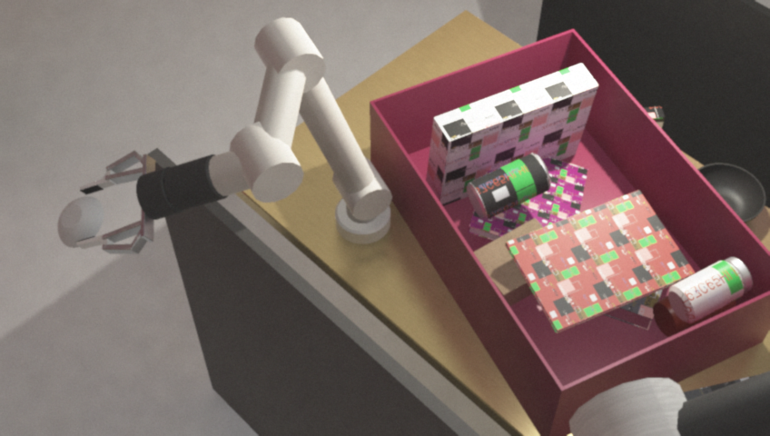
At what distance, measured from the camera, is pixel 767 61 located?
6.527 ft

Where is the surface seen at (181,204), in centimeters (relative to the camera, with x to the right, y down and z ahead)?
(-27.0, -1.7, 137.7)

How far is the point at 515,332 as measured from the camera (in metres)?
1.486

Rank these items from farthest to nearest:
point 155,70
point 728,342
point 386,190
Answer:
point 155,70 > point 386,190 > point 728,342

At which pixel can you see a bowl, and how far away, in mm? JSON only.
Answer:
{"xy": [80, 220], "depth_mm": 1437}

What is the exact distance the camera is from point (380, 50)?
116.97 inches

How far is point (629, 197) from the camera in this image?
1.640 meters

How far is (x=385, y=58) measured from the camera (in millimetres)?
2951

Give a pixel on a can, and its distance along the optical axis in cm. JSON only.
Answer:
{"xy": [508, 186], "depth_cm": 163.2}

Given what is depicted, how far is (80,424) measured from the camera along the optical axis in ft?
7.416

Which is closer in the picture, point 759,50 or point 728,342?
point 728,342

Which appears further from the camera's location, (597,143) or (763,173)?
(763,173)

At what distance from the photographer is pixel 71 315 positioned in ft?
7.972

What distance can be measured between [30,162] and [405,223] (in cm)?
134.9

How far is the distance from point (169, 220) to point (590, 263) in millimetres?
728

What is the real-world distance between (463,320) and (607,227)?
272 mm

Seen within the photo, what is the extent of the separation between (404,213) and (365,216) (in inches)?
3.73

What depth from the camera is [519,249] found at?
5.210 feet

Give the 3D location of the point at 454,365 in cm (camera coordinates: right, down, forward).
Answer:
(10.8, 23.0, 161.8)
